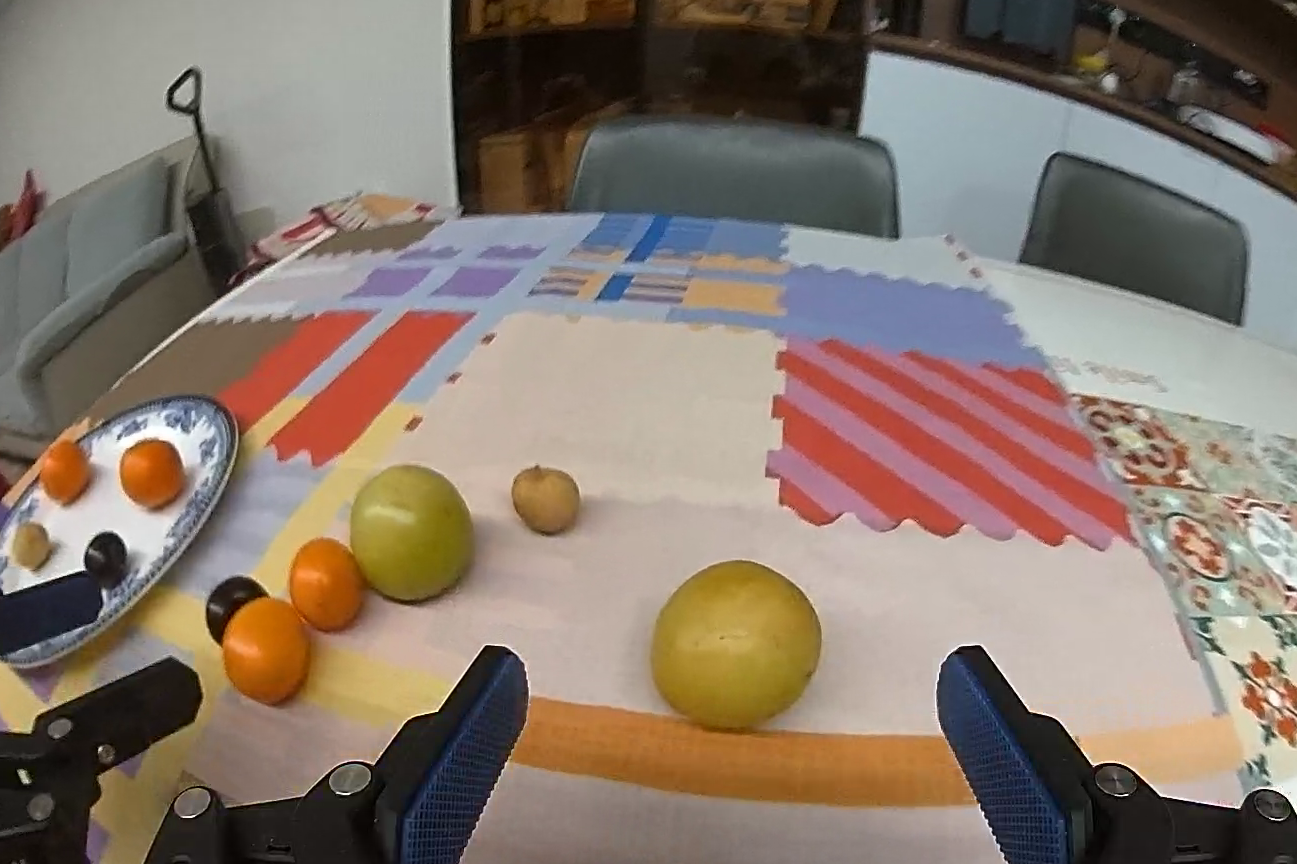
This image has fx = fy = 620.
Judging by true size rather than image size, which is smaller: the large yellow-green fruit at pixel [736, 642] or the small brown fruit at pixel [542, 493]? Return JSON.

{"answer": "small brown fruit"}

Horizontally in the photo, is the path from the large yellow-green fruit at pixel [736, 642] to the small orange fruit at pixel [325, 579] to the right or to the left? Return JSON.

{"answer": "left"}

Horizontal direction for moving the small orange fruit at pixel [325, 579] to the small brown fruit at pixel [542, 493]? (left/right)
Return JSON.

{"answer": "right"}

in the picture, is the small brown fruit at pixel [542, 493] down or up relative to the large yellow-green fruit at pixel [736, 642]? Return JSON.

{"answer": "up"}

